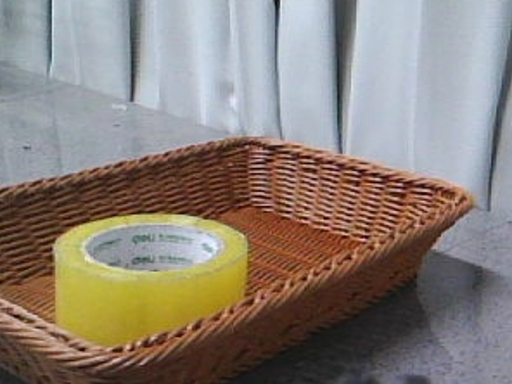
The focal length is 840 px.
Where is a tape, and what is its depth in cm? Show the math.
Pixel: (139, 275)
Opposite edges: (56, 282), (247, 276)
Span in pixels = sqrt((247 - 56)^2 + (282 - 276)^2) = 191 px
Physical span: about 10.3 cm
Depth = focal length * physical span / span in pixels = 840 * 10.3 / 191 = 45.3 cm
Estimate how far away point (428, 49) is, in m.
0.774
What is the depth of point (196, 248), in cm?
53.5
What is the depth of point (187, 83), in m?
1.024
